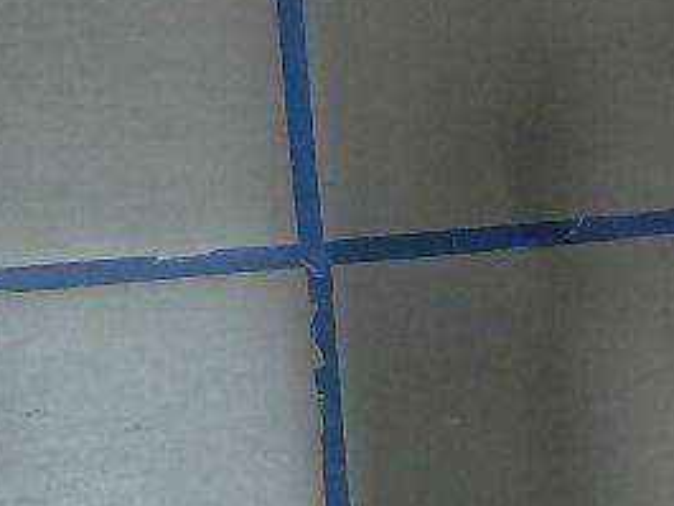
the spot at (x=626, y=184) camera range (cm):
47.5
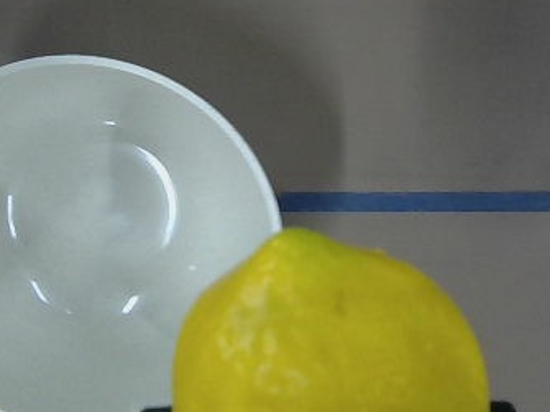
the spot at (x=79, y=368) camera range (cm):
33.8
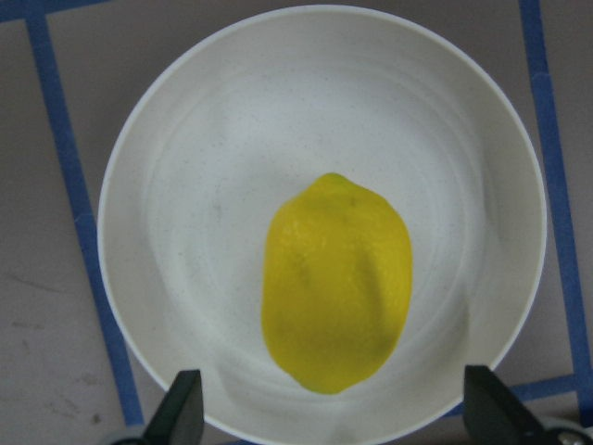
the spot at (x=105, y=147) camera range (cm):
20.9
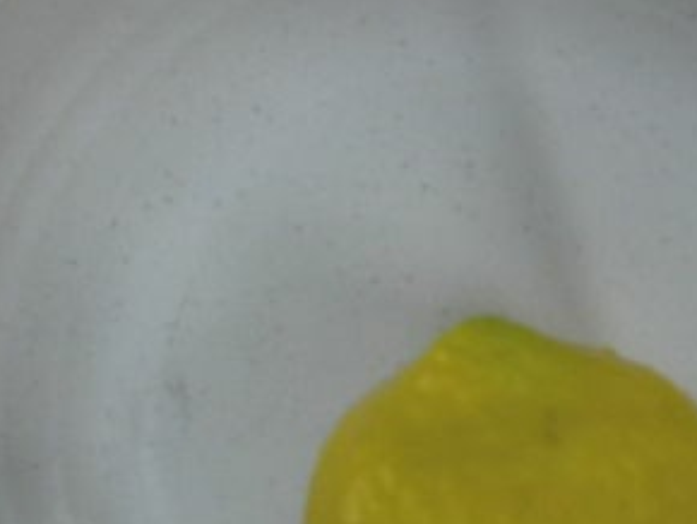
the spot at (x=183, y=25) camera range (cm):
16.9
